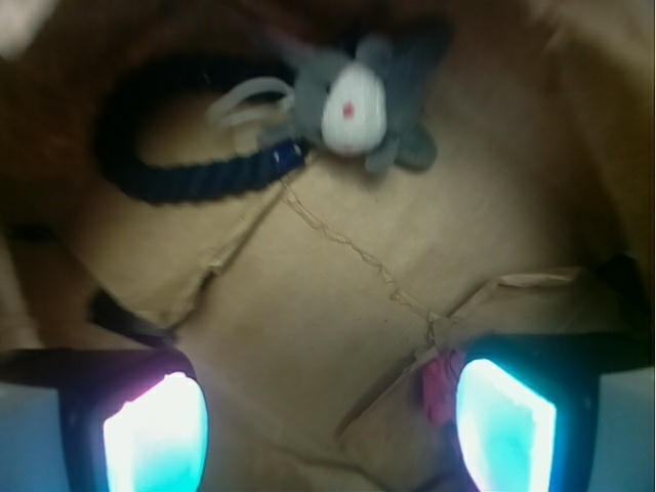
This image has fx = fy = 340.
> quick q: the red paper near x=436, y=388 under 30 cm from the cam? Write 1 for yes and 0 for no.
1
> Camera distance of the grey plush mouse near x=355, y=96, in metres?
0.117 m
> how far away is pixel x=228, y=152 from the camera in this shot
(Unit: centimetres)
16.7 cm
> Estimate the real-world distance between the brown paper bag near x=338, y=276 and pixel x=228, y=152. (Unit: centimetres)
8.3 cm
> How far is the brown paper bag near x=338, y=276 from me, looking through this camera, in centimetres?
17.0 cm
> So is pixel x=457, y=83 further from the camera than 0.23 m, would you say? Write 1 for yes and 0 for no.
0
